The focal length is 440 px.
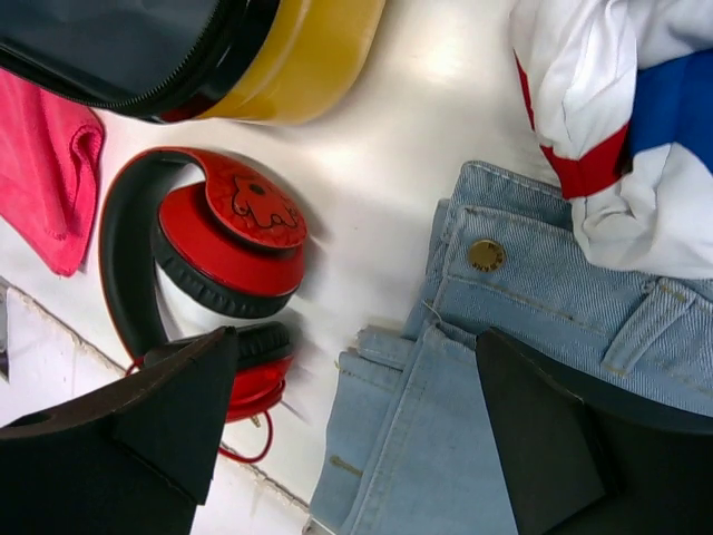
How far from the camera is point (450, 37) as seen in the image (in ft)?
0.707

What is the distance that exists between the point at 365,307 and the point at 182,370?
0.173m

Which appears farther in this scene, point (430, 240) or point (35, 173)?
point (35, 173)

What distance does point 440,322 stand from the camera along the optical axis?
228mm

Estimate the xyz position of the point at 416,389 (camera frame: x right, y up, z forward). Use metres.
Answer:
(0.028, -0.064, 0.241)

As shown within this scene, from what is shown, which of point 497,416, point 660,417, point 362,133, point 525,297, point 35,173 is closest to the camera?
point 660,417

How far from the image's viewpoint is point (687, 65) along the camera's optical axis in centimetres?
14.4

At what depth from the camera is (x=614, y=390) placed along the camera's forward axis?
88 millimetres

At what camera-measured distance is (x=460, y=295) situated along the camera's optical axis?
0.218 metres

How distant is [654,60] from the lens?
6.06 inches

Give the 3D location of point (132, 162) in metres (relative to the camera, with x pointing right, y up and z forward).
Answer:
(-0.154, 0.074, 0.289)

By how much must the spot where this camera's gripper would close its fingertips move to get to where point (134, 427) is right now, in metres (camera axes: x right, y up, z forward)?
(-0.040, -0.007, -0.068)

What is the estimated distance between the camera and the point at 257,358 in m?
0.246

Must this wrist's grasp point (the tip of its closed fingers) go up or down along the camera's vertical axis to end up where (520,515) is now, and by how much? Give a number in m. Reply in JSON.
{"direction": "down", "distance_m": 0.041}

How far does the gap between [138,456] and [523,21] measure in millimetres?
189

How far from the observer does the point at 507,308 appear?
8.20 inches

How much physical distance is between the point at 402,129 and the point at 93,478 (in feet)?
0.691

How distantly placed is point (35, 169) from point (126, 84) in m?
0.283

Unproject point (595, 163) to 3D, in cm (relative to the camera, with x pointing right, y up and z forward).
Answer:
(7.7, 3.7, 14.6)

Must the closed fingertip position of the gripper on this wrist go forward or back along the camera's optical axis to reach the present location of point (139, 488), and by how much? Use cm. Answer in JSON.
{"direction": "back", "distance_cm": 6.5}

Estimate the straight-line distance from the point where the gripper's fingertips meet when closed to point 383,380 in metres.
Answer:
0.115

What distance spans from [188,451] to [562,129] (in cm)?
14.8

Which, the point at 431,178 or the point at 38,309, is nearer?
the point at 431,178

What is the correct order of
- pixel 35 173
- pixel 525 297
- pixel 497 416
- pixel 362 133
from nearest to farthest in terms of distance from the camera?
pixel 497 416, pixel 525 297, pixel 362 133, pixel 35 173

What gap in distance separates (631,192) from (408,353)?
0.140 meters

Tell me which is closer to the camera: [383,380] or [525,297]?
[525,297]

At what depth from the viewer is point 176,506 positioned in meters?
0.099
